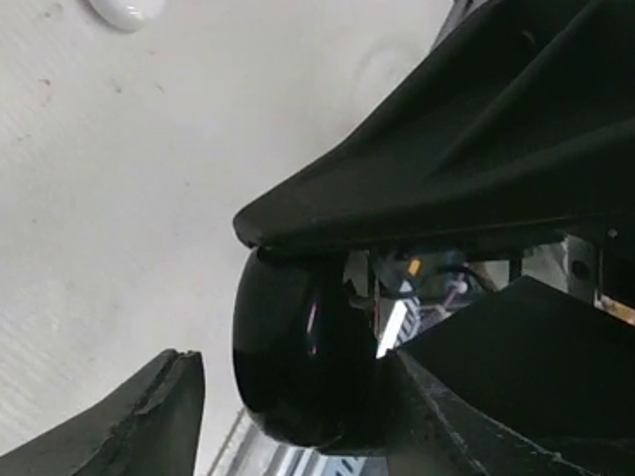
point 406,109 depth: 141 mm
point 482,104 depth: 139 mm
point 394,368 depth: 128 mm
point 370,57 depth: 573 mm
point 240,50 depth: 453 mm
